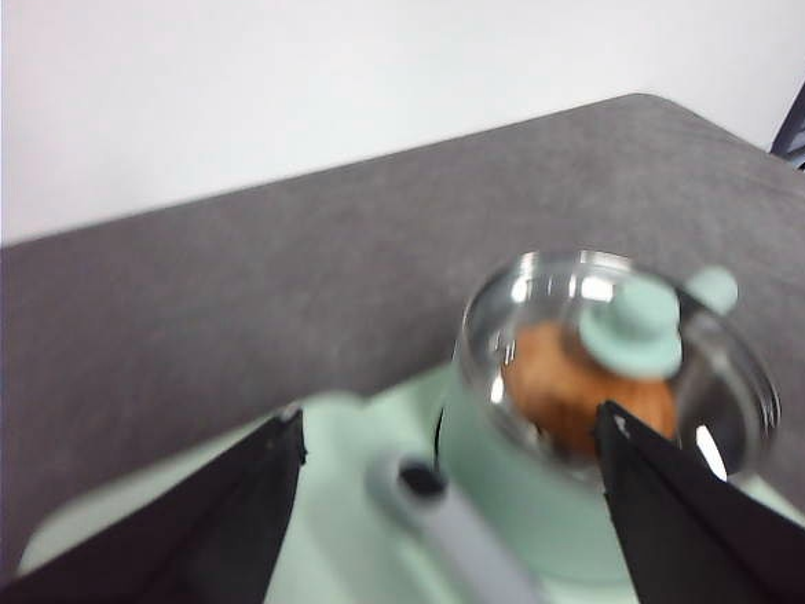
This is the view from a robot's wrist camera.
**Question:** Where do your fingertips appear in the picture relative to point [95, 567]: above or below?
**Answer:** above

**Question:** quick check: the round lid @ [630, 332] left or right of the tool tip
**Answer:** right

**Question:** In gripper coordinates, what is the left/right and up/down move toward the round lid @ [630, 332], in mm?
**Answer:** right 80 and down 52

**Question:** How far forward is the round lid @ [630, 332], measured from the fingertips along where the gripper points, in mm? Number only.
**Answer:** 149

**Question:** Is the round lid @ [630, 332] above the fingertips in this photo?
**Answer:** yes

